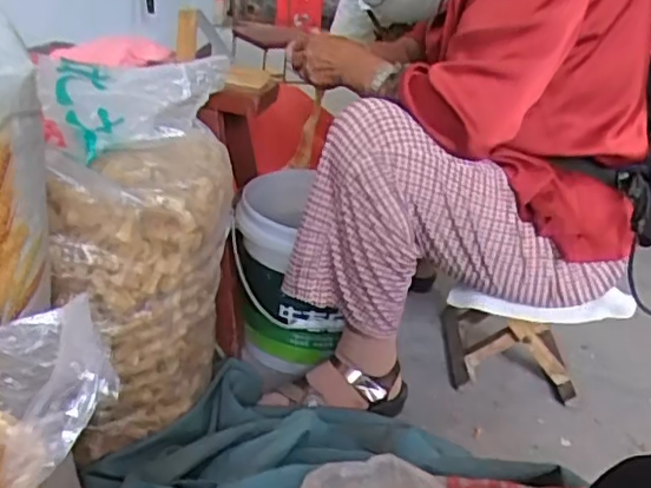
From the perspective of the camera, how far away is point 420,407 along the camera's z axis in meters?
1.062

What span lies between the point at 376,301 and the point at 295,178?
31.6 centimetres

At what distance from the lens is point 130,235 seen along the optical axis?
2.438 ft

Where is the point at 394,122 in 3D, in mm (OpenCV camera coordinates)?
(82, -146, 824)

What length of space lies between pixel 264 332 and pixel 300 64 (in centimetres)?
41.7

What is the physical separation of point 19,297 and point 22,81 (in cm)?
16.4

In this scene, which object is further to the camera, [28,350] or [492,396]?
[492,396]

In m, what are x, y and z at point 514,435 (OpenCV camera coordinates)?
(0.283, 0.287, 1.037)

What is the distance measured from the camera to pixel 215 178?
32.59 inches

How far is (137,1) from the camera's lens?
1.590 m

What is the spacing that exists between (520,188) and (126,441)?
1.902ft

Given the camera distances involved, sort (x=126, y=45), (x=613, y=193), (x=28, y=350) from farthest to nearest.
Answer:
(x=126, y=45) > (x=613, y=193) > (x=28, y=350)

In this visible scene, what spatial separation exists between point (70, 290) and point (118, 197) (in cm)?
11.3

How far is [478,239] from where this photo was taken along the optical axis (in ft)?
2.934

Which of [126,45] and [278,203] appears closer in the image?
[126,45]

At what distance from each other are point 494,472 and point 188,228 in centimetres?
41.3

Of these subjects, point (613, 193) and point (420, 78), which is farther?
point (613, 193)

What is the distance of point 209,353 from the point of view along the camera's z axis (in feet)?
3.020

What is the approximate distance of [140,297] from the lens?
0.773m

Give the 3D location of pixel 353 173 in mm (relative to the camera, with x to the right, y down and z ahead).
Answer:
(33, -84, 827)

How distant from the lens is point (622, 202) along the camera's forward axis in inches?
36.31

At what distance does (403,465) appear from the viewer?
0.631 metres

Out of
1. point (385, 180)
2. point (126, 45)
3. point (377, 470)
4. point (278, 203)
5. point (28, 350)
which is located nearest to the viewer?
point (28, 350)
